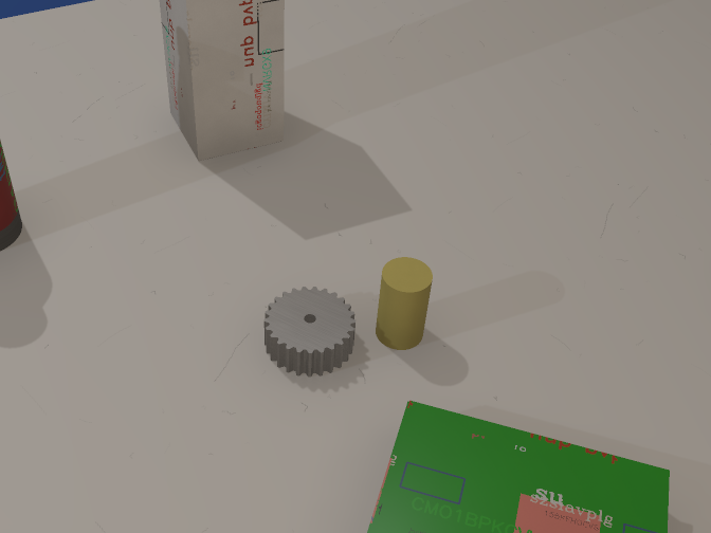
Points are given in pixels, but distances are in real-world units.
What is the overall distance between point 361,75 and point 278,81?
0.421 feet

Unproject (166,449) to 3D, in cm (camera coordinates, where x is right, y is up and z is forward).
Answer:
(-9.9, -9.6, 46.0)

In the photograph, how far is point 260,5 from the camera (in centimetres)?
58.0

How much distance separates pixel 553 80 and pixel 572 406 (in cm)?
34.2

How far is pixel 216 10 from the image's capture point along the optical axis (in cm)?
56.7

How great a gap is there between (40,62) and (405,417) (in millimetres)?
464

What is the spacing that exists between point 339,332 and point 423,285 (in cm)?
5.5

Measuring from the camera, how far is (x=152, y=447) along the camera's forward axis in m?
0.461

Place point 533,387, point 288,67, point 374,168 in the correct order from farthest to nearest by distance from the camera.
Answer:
point 288,67, point 374,168, point 533,387

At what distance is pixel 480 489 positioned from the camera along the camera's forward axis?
0.427m

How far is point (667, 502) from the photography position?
0.428m

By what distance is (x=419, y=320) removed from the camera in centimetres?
50.8

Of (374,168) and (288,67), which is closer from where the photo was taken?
(374,168)

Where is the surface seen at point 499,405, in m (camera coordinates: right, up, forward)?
(0.080, -0.077, 0.496)

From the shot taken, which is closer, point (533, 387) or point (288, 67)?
point (533, 387)

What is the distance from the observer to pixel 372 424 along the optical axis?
48.1 centimetres

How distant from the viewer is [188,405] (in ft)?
1.581
